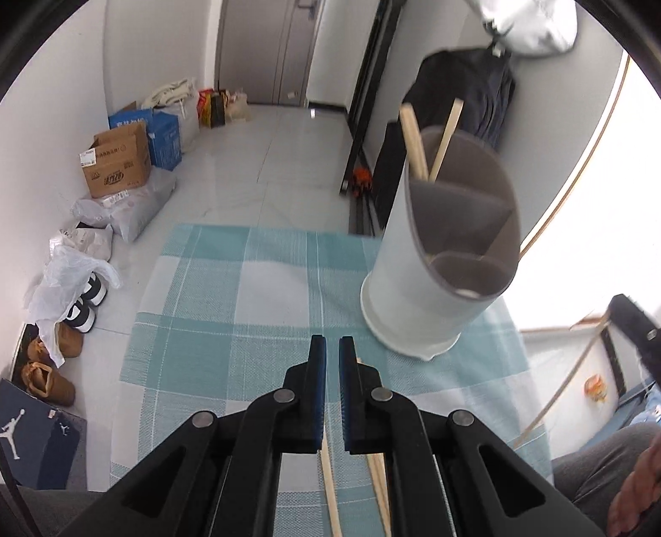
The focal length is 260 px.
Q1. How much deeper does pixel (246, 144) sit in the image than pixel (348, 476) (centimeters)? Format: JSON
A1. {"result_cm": 122.2}

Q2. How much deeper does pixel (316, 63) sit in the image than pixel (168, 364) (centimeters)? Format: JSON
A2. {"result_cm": 157.4}

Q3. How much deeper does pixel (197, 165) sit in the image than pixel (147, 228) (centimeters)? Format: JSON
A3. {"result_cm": 33.1}

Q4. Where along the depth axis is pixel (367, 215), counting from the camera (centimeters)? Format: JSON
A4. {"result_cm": 106.3}

